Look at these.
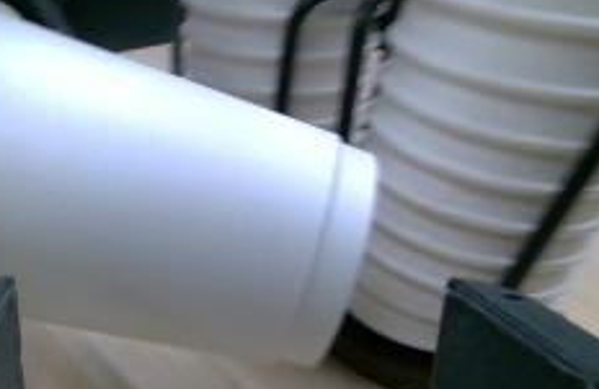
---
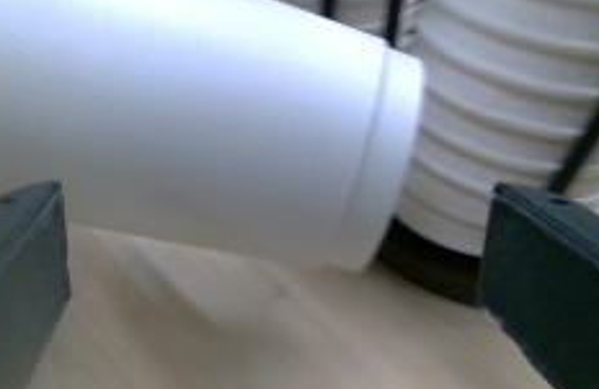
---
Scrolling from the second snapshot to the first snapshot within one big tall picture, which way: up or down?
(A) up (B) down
A
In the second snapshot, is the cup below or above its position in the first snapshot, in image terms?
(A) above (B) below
A
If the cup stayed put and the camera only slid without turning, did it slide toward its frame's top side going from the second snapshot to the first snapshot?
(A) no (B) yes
B
